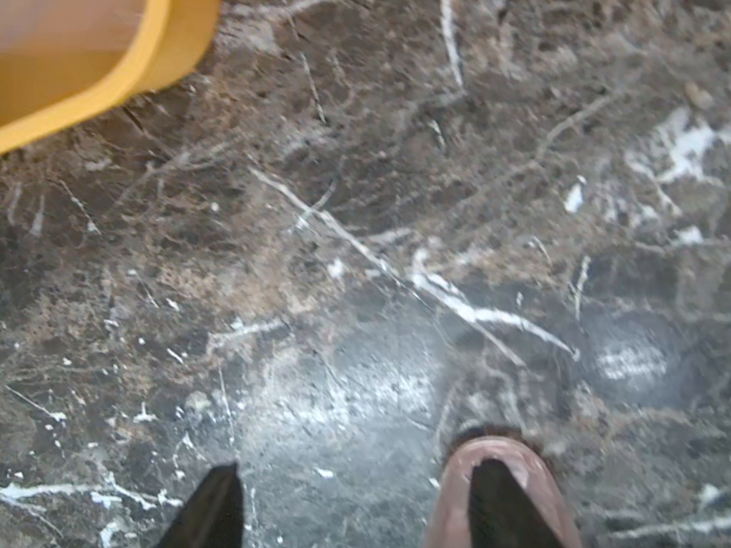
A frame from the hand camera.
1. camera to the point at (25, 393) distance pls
31.7 cm
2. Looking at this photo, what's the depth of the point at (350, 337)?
26.5 cm
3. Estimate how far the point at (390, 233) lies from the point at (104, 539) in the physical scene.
25.2 cm
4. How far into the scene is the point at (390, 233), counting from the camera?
24.6 cm
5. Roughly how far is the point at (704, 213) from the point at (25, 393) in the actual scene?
36.7 cm
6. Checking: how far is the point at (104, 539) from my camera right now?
33.4 cm
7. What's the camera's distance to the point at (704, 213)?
21.7 cm
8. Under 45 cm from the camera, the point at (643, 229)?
Yep
